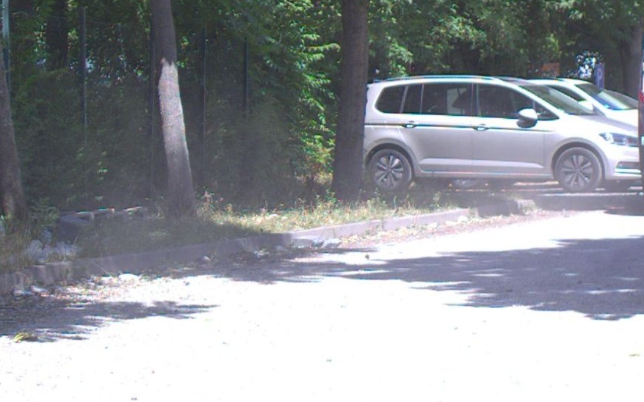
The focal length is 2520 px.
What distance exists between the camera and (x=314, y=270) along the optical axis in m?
19.4

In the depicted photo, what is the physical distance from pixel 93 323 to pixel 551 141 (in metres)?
19.7

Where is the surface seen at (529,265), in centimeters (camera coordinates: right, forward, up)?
(160, 1958, -50)

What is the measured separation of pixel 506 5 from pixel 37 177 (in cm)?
2112

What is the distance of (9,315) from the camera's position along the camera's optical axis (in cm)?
1597

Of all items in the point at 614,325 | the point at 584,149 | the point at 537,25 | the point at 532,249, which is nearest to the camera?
the point at 614,325

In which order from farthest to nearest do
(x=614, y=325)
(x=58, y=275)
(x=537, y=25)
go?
1. (x=537, y=25)
2. (x=58, y=275)
3. (x=614, y=325)

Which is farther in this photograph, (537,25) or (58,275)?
(537,25)

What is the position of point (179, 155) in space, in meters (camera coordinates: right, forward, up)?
(-1.49, 26.26, 0.47)

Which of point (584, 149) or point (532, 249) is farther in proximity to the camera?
point (584, 149)

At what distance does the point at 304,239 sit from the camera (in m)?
21.9

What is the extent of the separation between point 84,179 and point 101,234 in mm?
2380

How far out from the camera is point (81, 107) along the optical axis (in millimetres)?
22940

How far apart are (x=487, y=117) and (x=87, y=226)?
15.1 metres

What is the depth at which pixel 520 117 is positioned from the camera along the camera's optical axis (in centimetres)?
3484

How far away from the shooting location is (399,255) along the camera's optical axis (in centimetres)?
2089

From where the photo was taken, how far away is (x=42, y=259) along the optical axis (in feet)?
58.6

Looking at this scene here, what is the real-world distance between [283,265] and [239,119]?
11.1m

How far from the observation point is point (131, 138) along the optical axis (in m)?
24.8

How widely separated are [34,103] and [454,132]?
14.5 meters

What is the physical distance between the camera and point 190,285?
17980 mm

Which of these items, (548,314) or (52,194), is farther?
(52,194)

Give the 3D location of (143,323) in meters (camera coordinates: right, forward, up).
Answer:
(-1.11, 15.61, -0.75)
